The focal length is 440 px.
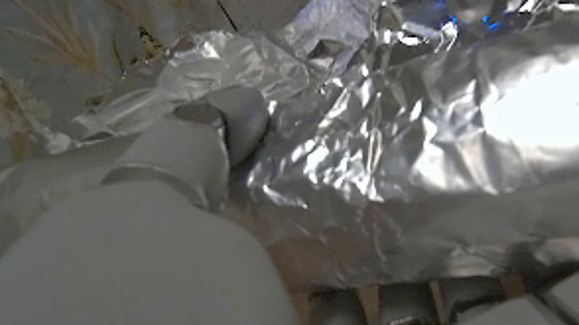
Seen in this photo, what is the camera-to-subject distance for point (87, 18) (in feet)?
1.994

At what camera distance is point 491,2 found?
13.6cm

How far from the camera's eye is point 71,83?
54.3 centimetres

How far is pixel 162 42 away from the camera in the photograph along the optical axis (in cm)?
70.0

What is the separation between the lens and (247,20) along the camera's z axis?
0.924 metres

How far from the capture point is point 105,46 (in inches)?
24.02
